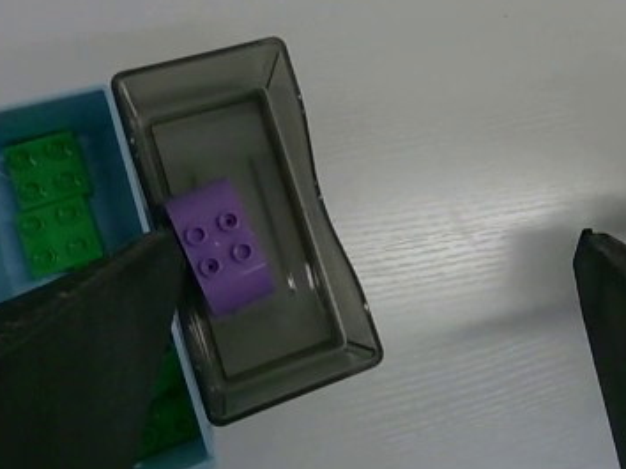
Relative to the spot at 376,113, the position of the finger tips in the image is lower.
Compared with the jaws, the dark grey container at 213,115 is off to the left.
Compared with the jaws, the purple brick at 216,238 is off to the left.
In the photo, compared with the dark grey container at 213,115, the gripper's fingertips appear lower.
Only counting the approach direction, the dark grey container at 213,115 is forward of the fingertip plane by 18.0 cm.
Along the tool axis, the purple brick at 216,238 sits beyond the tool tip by 10.1 cm.
